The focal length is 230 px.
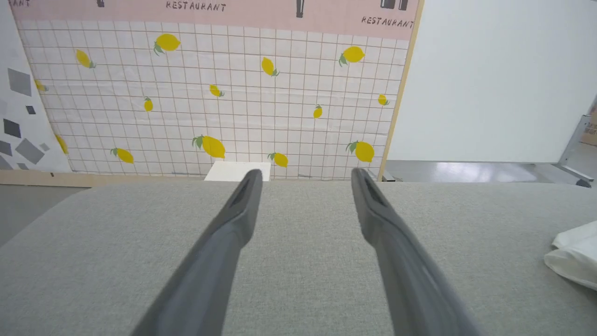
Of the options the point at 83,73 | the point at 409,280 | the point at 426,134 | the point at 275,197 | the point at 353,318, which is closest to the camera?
the point at 409,280

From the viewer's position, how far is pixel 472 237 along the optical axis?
295 millimetres

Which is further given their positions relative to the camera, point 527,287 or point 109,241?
point 109,241

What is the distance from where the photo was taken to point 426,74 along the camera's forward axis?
97.5 cm

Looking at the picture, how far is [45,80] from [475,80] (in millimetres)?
1669

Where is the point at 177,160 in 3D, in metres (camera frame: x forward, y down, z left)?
(0.903, 0.002, 0.471)

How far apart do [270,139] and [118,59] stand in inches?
21.98

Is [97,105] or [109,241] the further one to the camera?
[97,105]

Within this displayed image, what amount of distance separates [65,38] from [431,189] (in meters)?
1.092

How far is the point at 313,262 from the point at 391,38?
2.542 ft

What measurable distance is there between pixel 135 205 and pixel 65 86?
750mm

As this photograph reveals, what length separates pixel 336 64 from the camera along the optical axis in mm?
777

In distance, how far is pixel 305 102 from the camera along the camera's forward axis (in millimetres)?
830

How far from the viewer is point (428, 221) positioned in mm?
322

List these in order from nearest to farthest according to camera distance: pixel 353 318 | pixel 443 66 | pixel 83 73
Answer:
pixel 353 318 → pixel 83 73 → pixel 443 66

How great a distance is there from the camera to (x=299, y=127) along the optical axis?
870 millimetres

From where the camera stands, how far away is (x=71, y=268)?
0.762ft

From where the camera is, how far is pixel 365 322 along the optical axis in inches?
7.72

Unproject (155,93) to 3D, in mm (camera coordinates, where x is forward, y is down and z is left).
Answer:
(780, -228, 485)

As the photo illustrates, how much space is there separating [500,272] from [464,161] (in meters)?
1.155

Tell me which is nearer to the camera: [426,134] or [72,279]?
[72,279]

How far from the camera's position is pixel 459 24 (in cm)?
88.7

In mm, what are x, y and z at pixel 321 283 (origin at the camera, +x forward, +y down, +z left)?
(227, 124, -24)
